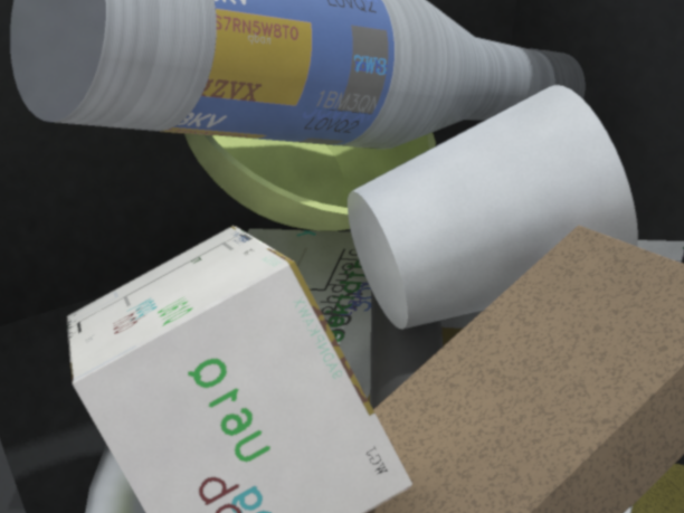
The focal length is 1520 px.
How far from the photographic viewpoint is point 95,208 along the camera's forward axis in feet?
2.209

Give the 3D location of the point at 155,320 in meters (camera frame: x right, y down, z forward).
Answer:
(-0.049, 0.017, 0.400)

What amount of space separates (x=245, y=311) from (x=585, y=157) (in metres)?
0.158

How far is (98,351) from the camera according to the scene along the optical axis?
398 mm

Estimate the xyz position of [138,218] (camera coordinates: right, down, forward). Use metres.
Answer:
(-0.092, -0.017, 0.689)

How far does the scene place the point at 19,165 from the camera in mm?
638

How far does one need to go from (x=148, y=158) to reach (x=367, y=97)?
17.0 cm

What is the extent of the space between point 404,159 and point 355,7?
0.087 meters

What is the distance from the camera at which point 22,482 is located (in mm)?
644

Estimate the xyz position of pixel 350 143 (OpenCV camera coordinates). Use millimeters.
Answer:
(3, -40, 547)

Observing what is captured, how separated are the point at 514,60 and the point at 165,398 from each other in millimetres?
260

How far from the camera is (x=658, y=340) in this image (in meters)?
0.418

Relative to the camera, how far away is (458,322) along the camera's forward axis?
552 mm

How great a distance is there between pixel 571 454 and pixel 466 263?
105 millimetres

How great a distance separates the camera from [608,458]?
1.318 feet

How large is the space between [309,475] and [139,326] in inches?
2.38

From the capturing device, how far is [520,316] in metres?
0.452

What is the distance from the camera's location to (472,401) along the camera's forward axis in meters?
0.433
